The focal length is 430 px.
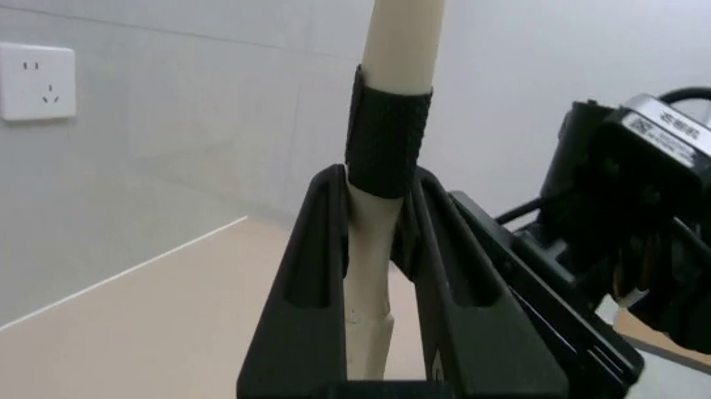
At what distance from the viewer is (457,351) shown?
0.225ft

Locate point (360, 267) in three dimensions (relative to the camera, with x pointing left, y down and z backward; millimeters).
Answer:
(-1, 18, -115)

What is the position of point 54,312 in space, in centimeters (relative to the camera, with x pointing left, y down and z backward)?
(32.8, 12.3, -45.1)

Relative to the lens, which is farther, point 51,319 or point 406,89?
point 51,319

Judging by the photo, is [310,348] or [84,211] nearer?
[310,348]

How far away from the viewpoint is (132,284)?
52.1cm

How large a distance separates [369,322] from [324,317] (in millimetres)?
50

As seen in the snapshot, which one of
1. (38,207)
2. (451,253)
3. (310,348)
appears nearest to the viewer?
(310,348)

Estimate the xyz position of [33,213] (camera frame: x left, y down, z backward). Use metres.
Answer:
(0.316, 0.014, -0.409)

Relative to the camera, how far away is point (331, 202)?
104mm

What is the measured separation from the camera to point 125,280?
524 mm

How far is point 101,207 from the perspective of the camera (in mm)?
471

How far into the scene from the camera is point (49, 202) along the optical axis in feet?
1.38

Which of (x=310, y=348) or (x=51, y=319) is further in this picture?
(x=51, y=319)

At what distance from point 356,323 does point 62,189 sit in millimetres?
430

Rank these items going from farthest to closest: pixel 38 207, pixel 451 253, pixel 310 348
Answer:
pixel 38 207
pixel 451 253
pixel 310 348

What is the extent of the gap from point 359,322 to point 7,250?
1.426 feet

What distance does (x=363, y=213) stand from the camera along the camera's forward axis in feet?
0.35

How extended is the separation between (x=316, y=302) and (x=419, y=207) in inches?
1.41

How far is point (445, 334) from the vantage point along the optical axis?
0.242ft

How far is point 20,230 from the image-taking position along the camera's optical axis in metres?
0.40

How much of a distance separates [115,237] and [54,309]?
9.9cm

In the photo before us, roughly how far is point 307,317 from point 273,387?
1.4 centimetres
